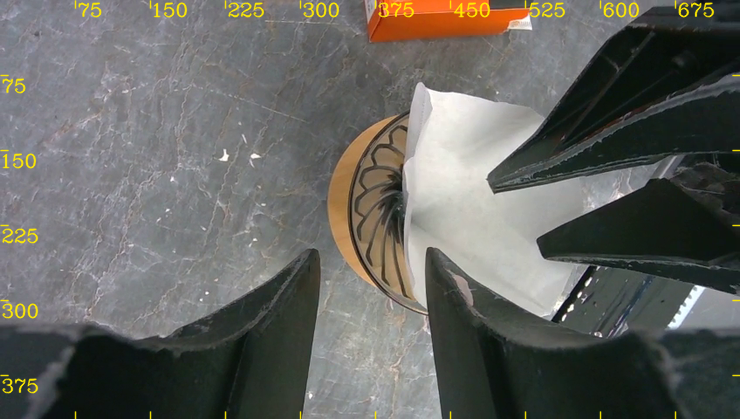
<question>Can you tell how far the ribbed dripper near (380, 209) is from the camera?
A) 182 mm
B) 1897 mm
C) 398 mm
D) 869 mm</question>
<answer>A</answer>
